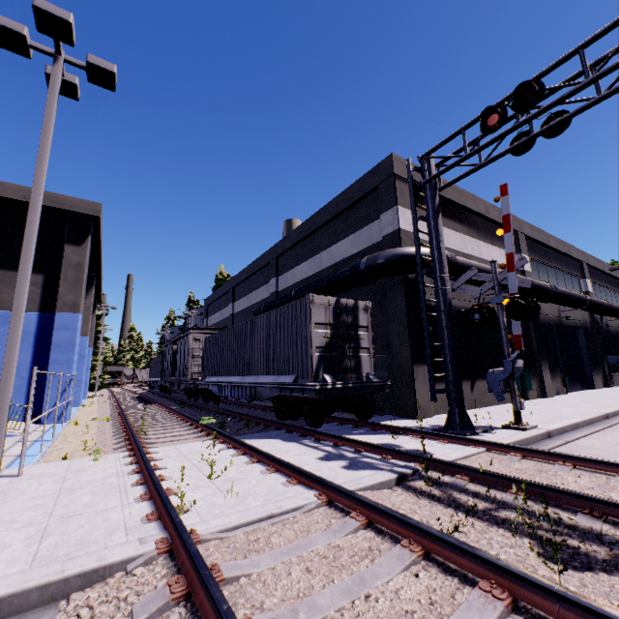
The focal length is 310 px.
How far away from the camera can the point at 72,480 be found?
5625 millimetres

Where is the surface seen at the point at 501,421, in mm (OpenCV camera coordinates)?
(6421, 3736, 10352)

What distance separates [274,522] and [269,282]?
788 inches

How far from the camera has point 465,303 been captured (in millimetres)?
14812

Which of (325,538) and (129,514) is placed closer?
(325,538)

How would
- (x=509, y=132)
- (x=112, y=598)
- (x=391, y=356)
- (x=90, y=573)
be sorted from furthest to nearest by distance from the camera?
1. (x=391, y=356)
2. (x=509, y=132)
3. (x=90, y=573)
4. (x=112, y=598)

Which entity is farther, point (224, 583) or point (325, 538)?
point (325, 538)

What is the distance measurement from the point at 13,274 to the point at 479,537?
63.8 feet

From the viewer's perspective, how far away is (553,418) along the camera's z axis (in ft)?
34.8

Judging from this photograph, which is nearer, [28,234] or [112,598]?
[112,598]

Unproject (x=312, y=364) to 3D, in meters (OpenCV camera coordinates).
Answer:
(0.10, 1.58, 8.98)

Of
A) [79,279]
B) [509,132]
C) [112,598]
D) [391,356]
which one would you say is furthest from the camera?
[79,279]

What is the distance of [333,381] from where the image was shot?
884 cm

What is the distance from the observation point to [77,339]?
14.8 m

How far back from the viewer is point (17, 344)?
633 cm

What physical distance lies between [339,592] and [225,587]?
3.30 feet

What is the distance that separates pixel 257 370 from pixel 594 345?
86.5 feet

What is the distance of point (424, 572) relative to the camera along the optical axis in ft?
9.48

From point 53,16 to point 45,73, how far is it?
175 cm

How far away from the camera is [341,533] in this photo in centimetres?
356

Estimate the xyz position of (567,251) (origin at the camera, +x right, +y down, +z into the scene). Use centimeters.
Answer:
(1943, -434, 2333)

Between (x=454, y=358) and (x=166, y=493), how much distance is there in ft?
26.0

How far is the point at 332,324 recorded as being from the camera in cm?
973
